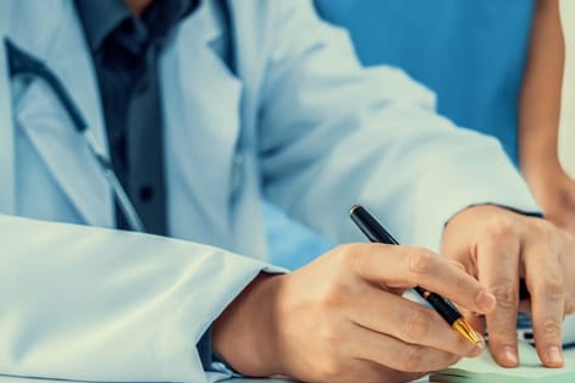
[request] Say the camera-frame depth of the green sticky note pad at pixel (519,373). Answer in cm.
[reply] 106 cm.
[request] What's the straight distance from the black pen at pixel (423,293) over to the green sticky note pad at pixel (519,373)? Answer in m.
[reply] 0.07 m.
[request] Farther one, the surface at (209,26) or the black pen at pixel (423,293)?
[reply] The surface at (209,26).
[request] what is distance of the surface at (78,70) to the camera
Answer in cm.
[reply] 150 cm.
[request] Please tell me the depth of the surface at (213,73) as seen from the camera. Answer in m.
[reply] 1.68 m.
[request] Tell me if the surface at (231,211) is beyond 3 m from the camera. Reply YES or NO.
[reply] NO.
